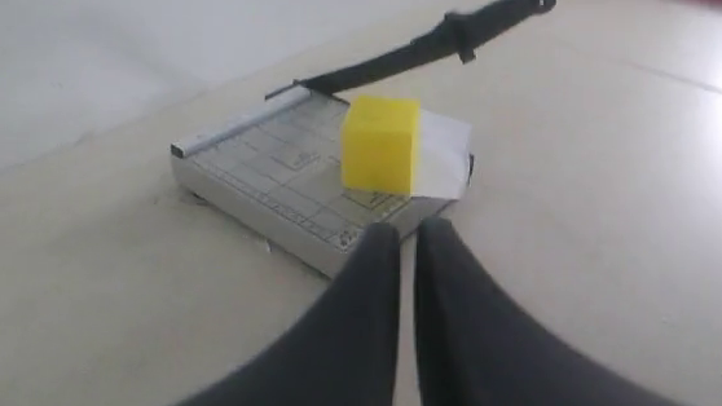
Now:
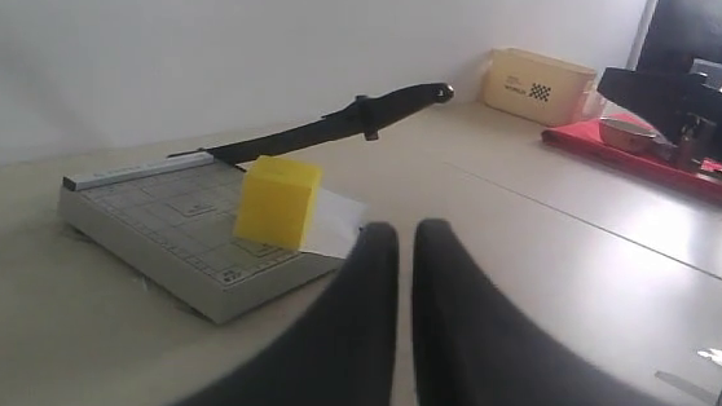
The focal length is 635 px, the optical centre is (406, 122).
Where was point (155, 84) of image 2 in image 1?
[238, 16]
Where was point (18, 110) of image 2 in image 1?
[115, 74]
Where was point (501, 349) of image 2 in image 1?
on the gripper
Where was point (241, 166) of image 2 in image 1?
[339, 96]
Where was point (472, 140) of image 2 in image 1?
[579, 2]
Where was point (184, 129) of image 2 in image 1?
[276, 53]
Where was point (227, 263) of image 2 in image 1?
[340, 222]
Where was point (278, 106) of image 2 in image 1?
[365, 6]
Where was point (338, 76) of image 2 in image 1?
out of view
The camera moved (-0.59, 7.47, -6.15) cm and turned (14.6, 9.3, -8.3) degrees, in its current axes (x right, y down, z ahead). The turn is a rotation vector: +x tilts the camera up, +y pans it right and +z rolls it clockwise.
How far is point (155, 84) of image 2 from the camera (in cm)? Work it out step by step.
In image 1: (238, 16)
Lens distortion: small
Without the rotation = (238, 16) rotated by (-14.6, -9.3, 8.3) degrees = (131, 146)
Disparity in y = 146 - 84 = 62 px
Pixels from centre = 146 - 122 = 24 px
Depth = (focal length * move down - pixels from centre * move ahead) / disparity = (635 * 7.47 - 24 * (-6.15)) / 62 = (4743.45 - (-147.6)) / 62 = 4891.05 / 62 = 78.9 cm
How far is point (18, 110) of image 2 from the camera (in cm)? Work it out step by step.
In image 1: (115, 74)
Lens distortion: small
Without the rotation = (115, 74) rotated by (-14.6, -9.3, 8.3) degrees = (-24, 186)
Disparity in y = 186 - 110 = 76 px
Pixels from centre = 186 - 122 = 64 px
Depth = (focal length * move down - pixels from centre * move ahead) / disparity = (635 * 7.47 - 64 * (-6.15)) / 76 = (4743.45 - (-393.6)) / 76 = 5137.05 / 76 = 67.6 cm
